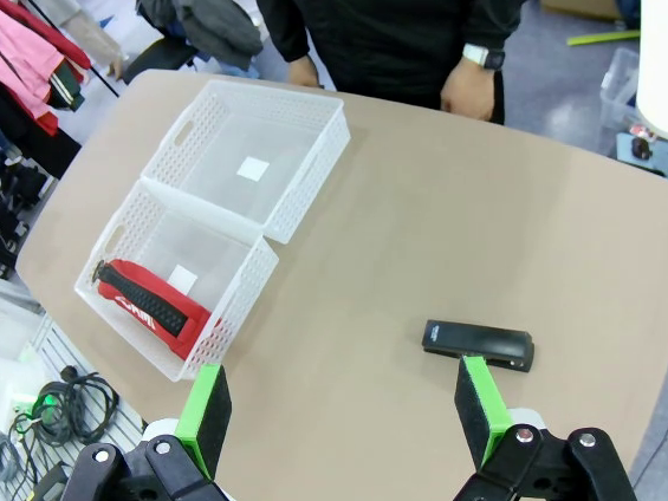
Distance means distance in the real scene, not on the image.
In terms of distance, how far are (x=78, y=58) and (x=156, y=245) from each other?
1.62 metres

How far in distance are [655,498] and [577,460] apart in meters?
1.44

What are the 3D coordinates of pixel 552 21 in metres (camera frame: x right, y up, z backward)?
(1.104, 1.157, -1.759)

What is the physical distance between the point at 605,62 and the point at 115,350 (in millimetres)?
2125

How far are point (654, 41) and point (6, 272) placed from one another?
329.4 centimetres

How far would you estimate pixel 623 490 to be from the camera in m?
0.07

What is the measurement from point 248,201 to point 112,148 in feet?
1.48

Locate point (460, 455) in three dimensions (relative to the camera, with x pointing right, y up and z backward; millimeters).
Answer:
(133, -216, -405)

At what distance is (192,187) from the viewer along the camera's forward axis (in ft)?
2.31

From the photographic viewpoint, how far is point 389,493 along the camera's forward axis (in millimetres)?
411

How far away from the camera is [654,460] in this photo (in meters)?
0.95

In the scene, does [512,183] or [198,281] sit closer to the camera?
[512,183]

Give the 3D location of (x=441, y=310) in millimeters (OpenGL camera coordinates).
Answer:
(123, -68, -479)

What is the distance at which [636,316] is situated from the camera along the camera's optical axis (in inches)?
15.46

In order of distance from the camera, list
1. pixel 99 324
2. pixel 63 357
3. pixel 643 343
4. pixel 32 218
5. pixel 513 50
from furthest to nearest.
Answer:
1. pixel 32 218
2. pixel 513 50
3. pixel 63 357
4. pixel 99 324
5. pixel 643 343

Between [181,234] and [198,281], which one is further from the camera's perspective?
[181,234]

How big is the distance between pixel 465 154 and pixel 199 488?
54.6 centimetres

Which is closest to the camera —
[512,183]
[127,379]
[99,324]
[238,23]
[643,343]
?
[643,343]

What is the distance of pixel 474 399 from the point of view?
0.366ft

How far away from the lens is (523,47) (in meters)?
1.75

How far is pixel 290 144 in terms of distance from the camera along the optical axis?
2.172ft

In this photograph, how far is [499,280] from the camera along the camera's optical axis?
469 millimetres

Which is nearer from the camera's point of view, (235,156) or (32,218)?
(235,156)
